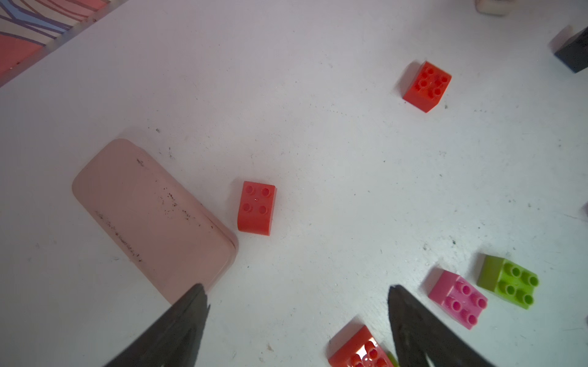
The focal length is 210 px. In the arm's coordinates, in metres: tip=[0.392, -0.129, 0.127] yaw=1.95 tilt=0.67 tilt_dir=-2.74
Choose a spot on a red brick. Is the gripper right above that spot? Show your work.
Red brick: pixel (257, 208)
Where the gripper would land: (296, 258)
Gap right in the picture ≈ -0.037 m
Gap up in the picture ≈ 0.046 m
Picture right, in the arm's axes = (cos(yaw), sin(yaw)) = (cos(1.95), sin(1.95)) = (-0.370, 0.929)
Picture up, in the arm's axes = (-sin(yaw), cos(yaw)) = (-0.929, -0.370)
Move = gap right × picture right + gap up × picture up = -0.037 × (-0.370, 0.929) + 0.046 × (-0.929, -0.370) = (-0.029, -0.051) m
New position = tip + move = (0.392, -0.129) + (-0.029, -0.051) = (0.363, -0.180) m
Length of the move = √((-0.029)² + (-0.051)²) = 0.059 m
Lined up (within 0.02 m)? 0.059 ≥ 0.02, so no
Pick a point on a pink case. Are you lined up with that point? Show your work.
Pink case: pixel (152, 219)
Where the gripper would land: (296, 258)
Gap right in the picture ≈ -0.128 m
Gap up in the picture ≈ 0.037 m
Picture right, in the arm's axes = (cos(yaw), sin(yaw)) = (cos(1.95), sin(1.95)) = (-0.370, 0.929)
Picture up, in the arm's axes = (-sin(yaw), cos(yaw)) = (-0.929, -0.370)
Move = gap right × picture right + gap up × picture up = -0.128 × (-0.370, 0.929) + 0.037 × (-0.929, -0.370) = (0.013, -0.133) m
New position = tip + move = (0.392, -0.129) + (0.013, -0.133) = (0.405, -0.262) m
Length of the move = √(0.013² + (-0.133)²) = 0.134 m
Lined up (within 0.02 m)? 0.134 ≥ 0.02, so no
